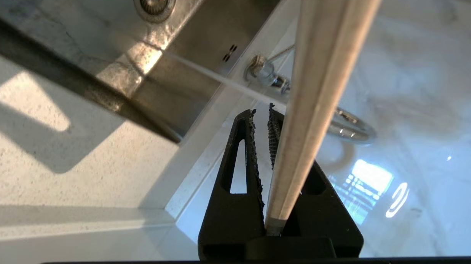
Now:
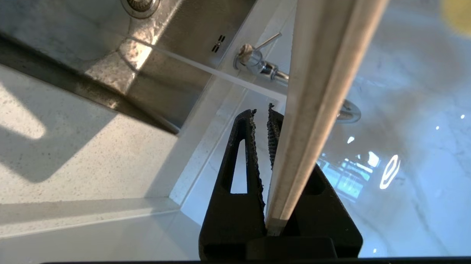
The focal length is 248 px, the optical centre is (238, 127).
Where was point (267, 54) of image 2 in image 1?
[279, 67]
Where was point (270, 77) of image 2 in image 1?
[281, 91]
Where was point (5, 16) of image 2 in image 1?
[12, 6]
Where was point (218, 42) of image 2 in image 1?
[229, 51]
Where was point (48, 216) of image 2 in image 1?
[25, 221]
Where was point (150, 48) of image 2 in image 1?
[159, 53]
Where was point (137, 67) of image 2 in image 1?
[145, 72]
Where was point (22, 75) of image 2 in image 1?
[11, 63]
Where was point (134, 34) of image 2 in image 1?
[145, 38]
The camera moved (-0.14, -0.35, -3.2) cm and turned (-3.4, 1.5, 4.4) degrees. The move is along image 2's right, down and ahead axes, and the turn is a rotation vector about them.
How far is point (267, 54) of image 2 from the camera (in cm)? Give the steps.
Same point in image 1: (279, 67)
Lens distortion: small
Corrected for the turn = (279, 67) rotated by (3.4, -1.5, -4.4) degrees = (268, 49)
Parallax in y = 49 − 54 = -5 px, too small to triangulate
Depth by eye ≈ 64.3 cm
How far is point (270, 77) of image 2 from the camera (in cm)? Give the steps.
Same point in image 1: (281, 91)
Lens distortion: small
Corrected for the turn = (281, 91) rotated by (3.4, -1.5, -4.4) degrees = (271, 73)
Parallax in y = 73 − 77 = -4 px, too small to triangulate
Depth by eye ≈ 59.6 cm
